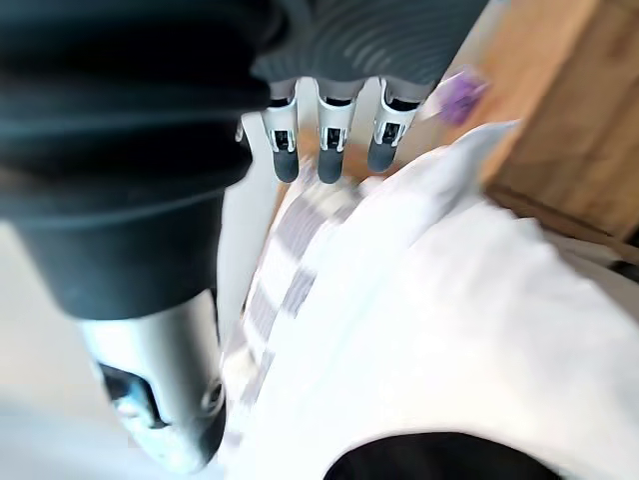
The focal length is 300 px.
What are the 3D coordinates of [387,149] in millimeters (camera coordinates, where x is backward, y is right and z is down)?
(-164, 42, -56)

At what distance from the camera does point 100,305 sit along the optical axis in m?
0.064

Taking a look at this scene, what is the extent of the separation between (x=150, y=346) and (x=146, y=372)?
15 millimetres

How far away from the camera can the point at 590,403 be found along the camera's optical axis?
0.109 meters

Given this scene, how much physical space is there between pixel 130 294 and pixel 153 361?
22mm

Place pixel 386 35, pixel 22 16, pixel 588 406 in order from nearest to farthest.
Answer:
pixel 22 16 < pixel 386 35 < pixel 588 406

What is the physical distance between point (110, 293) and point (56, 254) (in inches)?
0.47

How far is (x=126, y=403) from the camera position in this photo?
0.087 m

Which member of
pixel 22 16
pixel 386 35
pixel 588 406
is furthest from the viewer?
pixel 588 406

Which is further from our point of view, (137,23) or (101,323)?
(101,323)

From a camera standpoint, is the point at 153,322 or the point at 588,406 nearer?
the point at 153,322

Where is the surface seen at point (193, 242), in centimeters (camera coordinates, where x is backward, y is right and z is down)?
(-6.4, -2.5, -0.2)

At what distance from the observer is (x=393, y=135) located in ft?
0.496

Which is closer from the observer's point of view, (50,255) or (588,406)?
(50,255)

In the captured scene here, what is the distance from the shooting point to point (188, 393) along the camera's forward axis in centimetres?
9.2

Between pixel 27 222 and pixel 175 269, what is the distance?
0.082 ft

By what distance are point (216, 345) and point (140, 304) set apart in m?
0.038

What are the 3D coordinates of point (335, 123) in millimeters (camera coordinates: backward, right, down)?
(-149, 12, -64)

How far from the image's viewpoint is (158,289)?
0.065 metres

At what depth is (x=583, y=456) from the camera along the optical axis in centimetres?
10.1

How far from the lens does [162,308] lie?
0.068m

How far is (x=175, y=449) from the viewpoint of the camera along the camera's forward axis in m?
0.101

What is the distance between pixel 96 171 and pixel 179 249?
0.067 ft
